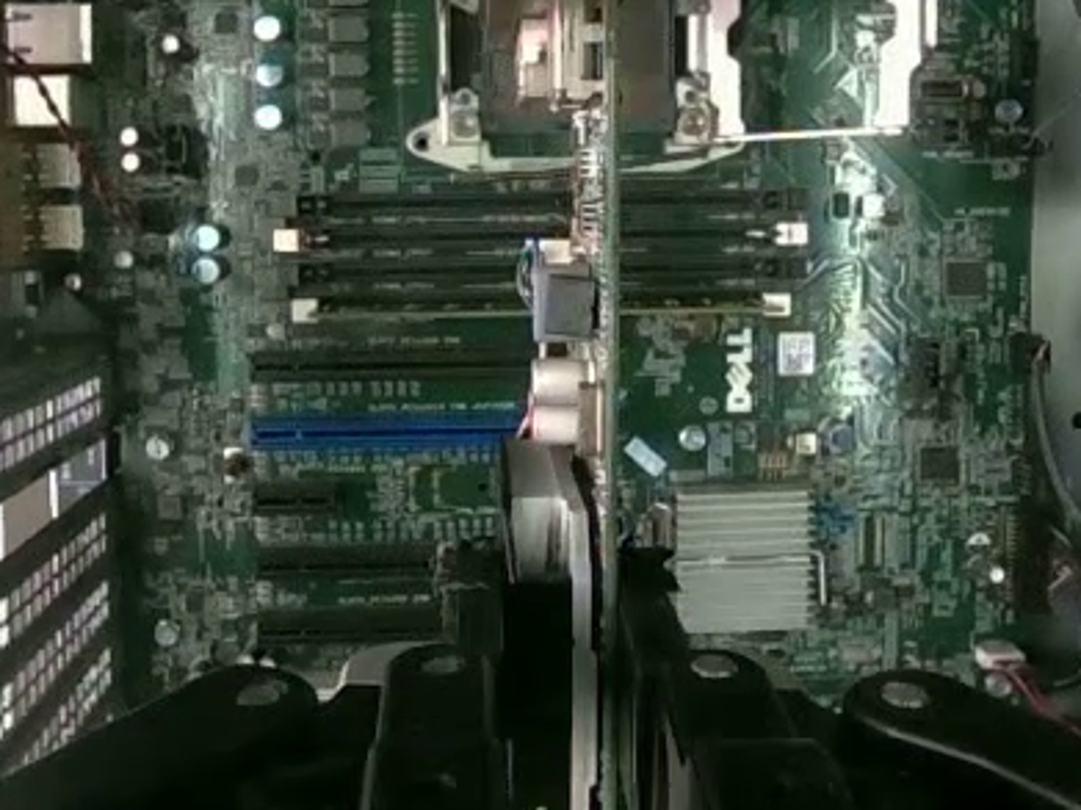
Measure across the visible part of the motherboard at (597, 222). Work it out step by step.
Physical size ≈ 30.2 cm
Edges: (23, 222), (1027, 222)
Size in pixels = 1027 - 23 = 1004 px
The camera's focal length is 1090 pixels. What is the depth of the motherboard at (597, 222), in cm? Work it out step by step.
Depth = focal length · physical size / size in pixels = 1090 · 30.2 / 1004 = 32.8 cm
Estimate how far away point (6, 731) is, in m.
0.250
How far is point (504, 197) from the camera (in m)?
0.329
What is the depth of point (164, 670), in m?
0.338
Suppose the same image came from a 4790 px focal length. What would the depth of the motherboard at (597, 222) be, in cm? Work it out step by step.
Depth = focal length · physical size / size in pixels = 4790 · 30.2 / 1004 = 144.1 cm
